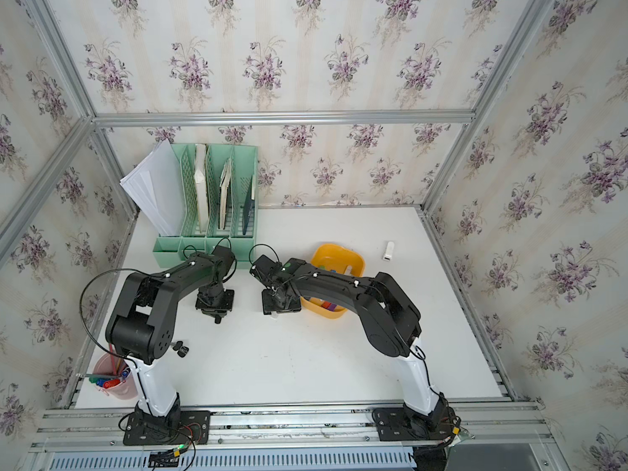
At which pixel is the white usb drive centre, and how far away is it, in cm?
(265, 322), 92.4 cm
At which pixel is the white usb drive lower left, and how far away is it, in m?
(213, 351), 0.898 m
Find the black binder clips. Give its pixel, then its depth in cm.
(183, 352), 85.7 cm
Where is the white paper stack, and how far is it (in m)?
(157, 185), 0.965 m
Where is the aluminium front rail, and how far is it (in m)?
(255, 430), 0.752 m
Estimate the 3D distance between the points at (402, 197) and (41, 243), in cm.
123.4
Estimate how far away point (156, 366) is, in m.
0.549
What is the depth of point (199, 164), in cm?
96.8
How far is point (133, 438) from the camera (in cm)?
72.9
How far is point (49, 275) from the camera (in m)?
0.805
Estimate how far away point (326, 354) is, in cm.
87.2
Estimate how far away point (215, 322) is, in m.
0.923
